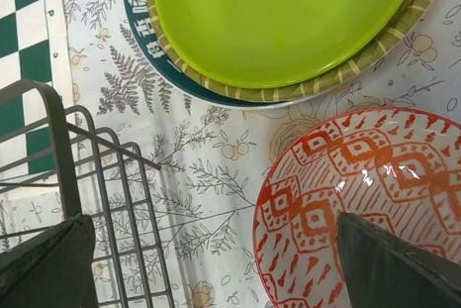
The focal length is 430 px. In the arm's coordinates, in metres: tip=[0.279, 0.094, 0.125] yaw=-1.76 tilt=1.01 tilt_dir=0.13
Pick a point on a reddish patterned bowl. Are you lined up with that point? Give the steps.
Reddish patterned bowl: at (392, 165)
Where the gripper would land, going straight down: (291, 214)
Offset right in the picture ≈ 0.050 m
Offset up in the picture ≈ 0.026 m
Picture right, in the arm's axes = (cos(yaw), sin(yaw)) = (cos(-1.76), sin(-1.76)) = (-0.188, -0.982)
Picture up, in the arm's axes = (-sin(yaw), cos(yaw)) = (0.982, -0.188)
Move = offset right * picture right + offset up * picture up = 0.050 * (-0.188, -0.982) + 0.026 * (0.982, -0.188) = (0.016, -0.054) m
New position = tip + move = (0.279, 0.094) + (0.016, -0.054) = (0.295, 0.040) m
Length of the move = sqrt(0.016^2 + (-0.054)^2) = 0.056 m
Lined up (within 0.02 m)? 0.056 >= 0.02, so no
